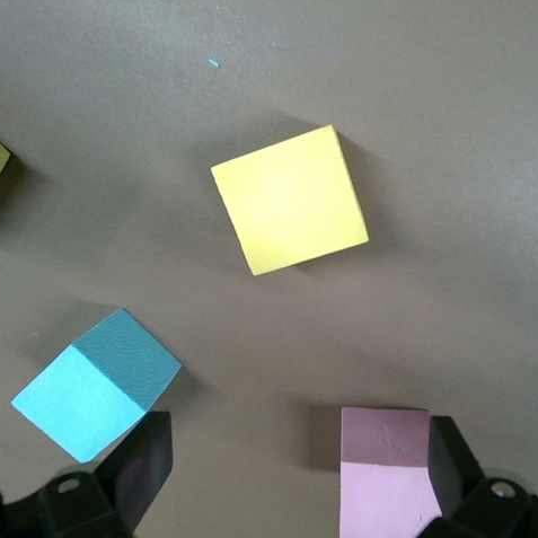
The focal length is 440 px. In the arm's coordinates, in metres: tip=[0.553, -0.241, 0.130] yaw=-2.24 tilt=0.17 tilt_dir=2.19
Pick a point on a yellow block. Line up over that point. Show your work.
Yellow block: pixel (288, 194)
Going straight down, the gripper lands at: (322, 313)
Error right in the image ≈ -0.012 m
Error up in the image ≈ 0.085 m
Image right, in the arm's axes = (cos(yaw), sin(yaw)) = (cos(-2.24), sin(-2.24)) = (-0.620, -0.784)
Image up, in the arm's axes = (-sin(yaw), cos(yaw)) = (0.784, -0.620)
Move = error right · image right + error up · image up = -0.012 · (-0.620, -0.784) + 0.085 · (0.784, -0.620) = (0.074, -0.043) m
Target = tip + move = (0.553, -0.241) + (0.074, -0.043) = (0.627, -0.284) m
Distance to move = √(0.074² + (-0.043)²) = 0.086 m
Lined up to begin with (within 0.02 m)? 0.086 ≥ 0.02, so no
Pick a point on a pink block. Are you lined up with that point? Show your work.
Pink block: pixel (388, 501)
Going straight down, the gripper lands at: (322, 313)
Error right in the image ≈ 0.042 m
Error up in the image ≈ -0.102 m
Image right, in the arm's axes = (cos(yaw), sin(yaw)) = (cos(-2.24), sin(-2.24)) = (-0.620, -0.784)
Image up, in the arm's axes = (-sin(yaw), cos(yaw)) = (0.784, -0.620)
Move = error right · image right + error up · image up = 0.042 · (-0.620, -0.784) + (-0.102) · (0.784, -0.620) = (-0.106, 0.030) m
Target = tip + move = (0.553, -0.241) + (-0.106, 0.030) = (0.447, -0.211) m
Distance to move = √((-0.106)² + 0.030²) = 0.110 m
Lined up (within 0.02 m)? 0.110 ≥ 0.02, so no
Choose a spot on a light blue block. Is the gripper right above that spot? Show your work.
Light blue block: pixel (111, 375)
Going straight down, the gripper lands at: (322, 313)
Error right in the image ≈ -0.123 m
Error up in the image ≈ -0.020 m
Image right, in the arm's axes = (cos(yaw), sin(yaw)) = (cos(-2.24), sin(-2.24)) = (-0.620, -0.784)
Image up, in the arm's axes = (-sin(yaw), cos(yaw)) = (0.784, -0.620)
Move = error right · image right + error up · image up = -0.123 · (-0.620, -0.784) + (-0.020) · (0.784, -0.620) = (0.061, 0.109) m
Target = tip + move = (0.553, -0.241) + (0.061, 0.109) = (0.614, -0.132) m
Distance to move = √(0.061² + 0.109²) = 0.125 m
Lined up (within 0.02 m)? 0.125 ≥ 0.02, so no
